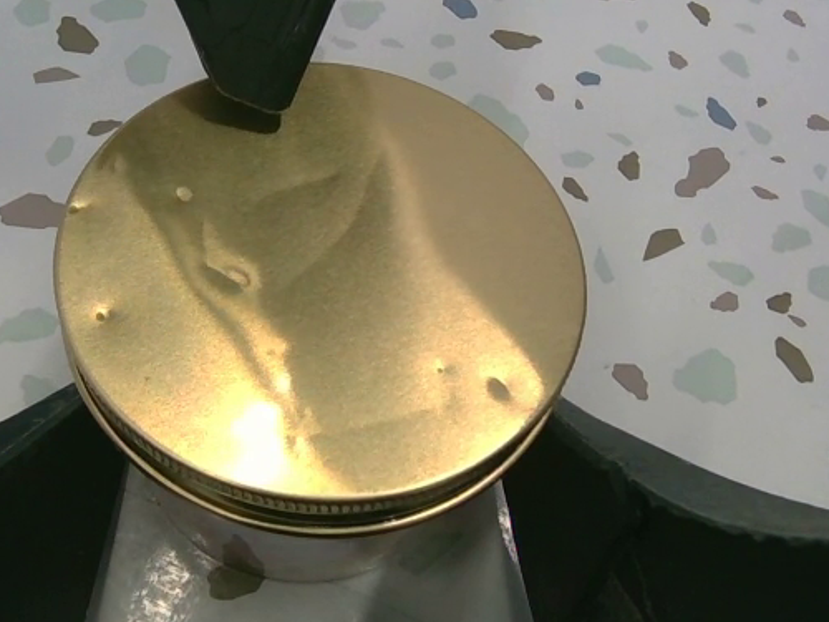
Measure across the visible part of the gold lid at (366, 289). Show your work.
True size: about 7.8 cm
Opposite edges: (65, 334), (580, 258)
Apparent size = sqrt((580 - 65)^2 + (334 - 258)^2) = 521 px
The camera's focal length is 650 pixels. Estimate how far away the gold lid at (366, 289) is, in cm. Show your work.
Depth = focal length * true size / apparent size = 650 * 7.8 / 521 = 9.7 cm
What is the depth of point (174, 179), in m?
0.103
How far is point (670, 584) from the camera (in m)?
0.070
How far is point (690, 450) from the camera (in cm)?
16.2
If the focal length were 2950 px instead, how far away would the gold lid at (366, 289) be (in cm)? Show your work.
Depth = focal length * true size / apparent size = 2950 * 7.8 / 521 = 44.2 cm
